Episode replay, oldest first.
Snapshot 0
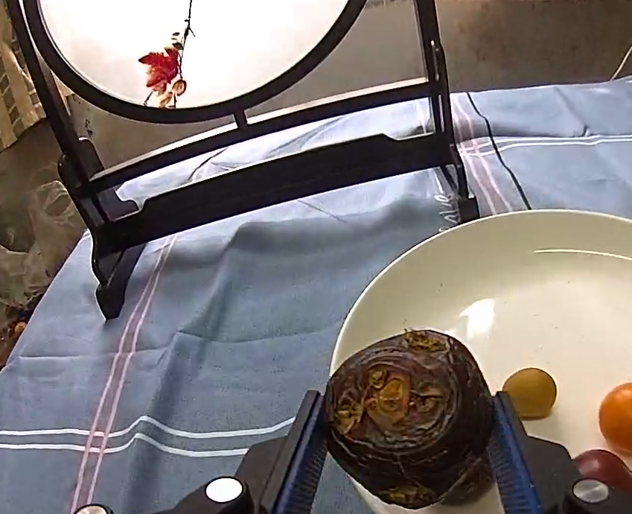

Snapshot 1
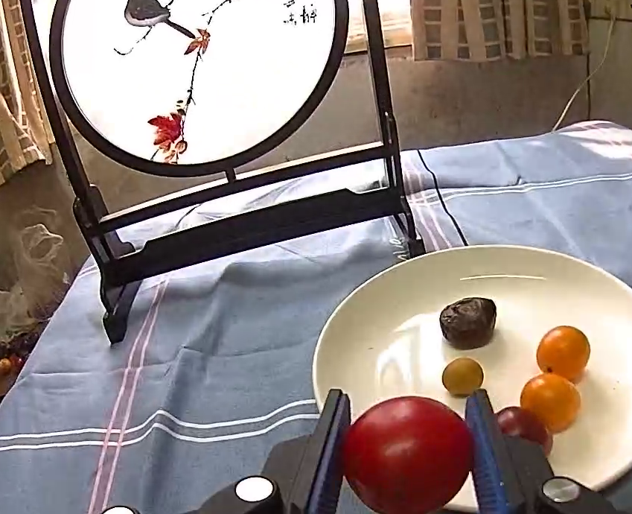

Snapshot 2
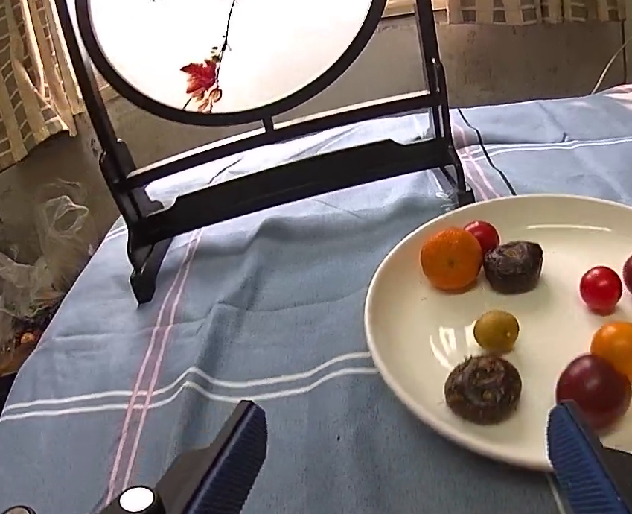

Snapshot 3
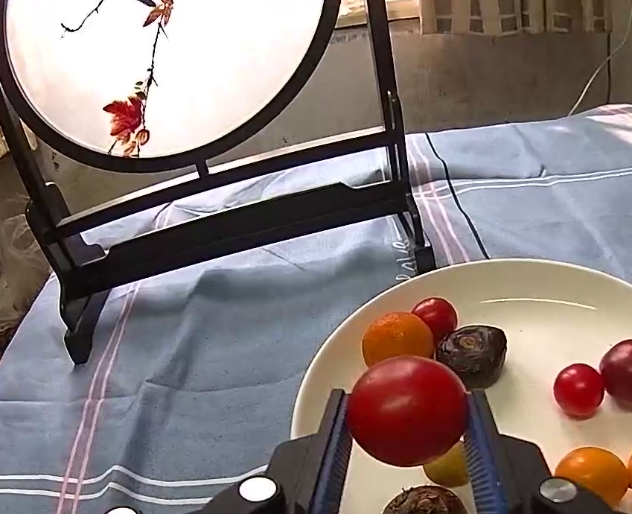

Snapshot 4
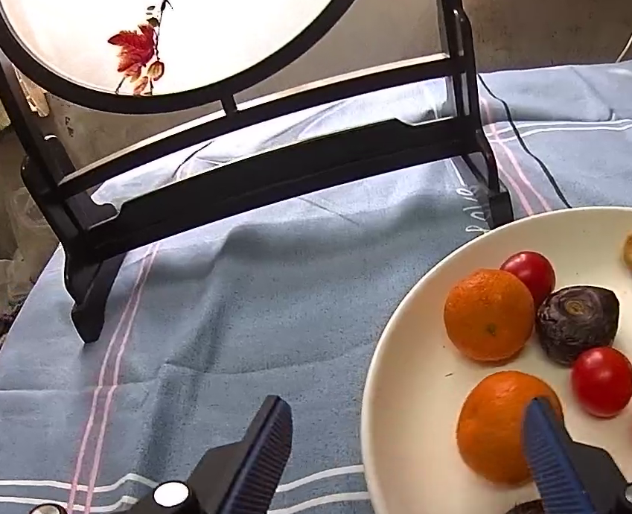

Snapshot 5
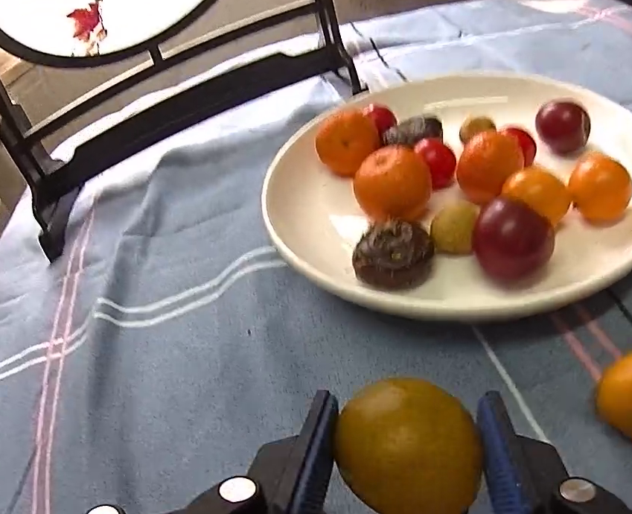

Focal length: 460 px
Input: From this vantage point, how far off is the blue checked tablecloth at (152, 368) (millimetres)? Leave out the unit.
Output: 252
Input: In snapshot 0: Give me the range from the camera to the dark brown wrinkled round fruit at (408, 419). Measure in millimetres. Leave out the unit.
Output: 98
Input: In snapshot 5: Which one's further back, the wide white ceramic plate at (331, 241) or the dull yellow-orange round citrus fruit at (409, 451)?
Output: wide white ceramic plate
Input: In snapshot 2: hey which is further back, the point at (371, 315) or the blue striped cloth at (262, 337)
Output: blue striped cloth at (262, 337)
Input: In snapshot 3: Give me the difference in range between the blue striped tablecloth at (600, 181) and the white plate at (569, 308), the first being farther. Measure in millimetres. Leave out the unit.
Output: 155
